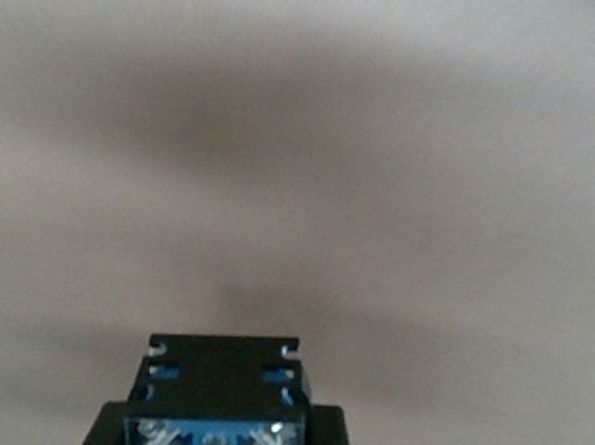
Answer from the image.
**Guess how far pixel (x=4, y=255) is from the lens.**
Somewhere near 20.8 cm.

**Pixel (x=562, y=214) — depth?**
It's roughly 20.4 cm from the lens.

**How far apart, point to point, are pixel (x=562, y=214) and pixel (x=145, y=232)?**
roughly 11.7 cm

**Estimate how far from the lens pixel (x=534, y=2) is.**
Roughly 18.7 cm.

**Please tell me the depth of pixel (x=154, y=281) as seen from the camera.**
That's 21.0 cm.

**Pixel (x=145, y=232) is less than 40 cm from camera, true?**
yes

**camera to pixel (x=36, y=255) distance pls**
Approximately 20.8 cm.

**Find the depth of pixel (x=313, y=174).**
It's roughly 20.1 cm from the lens.

